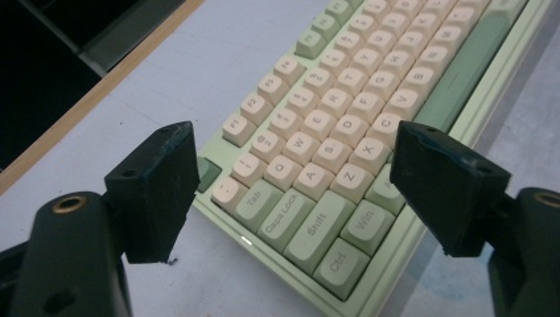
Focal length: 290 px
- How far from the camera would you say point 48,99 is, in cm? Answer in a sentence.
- In this image, the depth of point 48,99 is roughly 135.7 cm.
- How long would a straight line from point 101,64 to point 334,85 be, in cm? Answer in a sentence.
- The distance from point 101,64 to point 334,85 is 160.6 cm.
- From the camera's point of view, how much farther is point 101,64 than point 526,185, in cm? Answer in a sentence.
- Along the optical axis, point 101,64 lies beyond point 526,185 by 127.8 cm.
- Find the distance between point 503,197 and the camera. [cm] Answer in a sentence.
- In camera coordinates, point 503,197 has a depth of 7.3 cm.
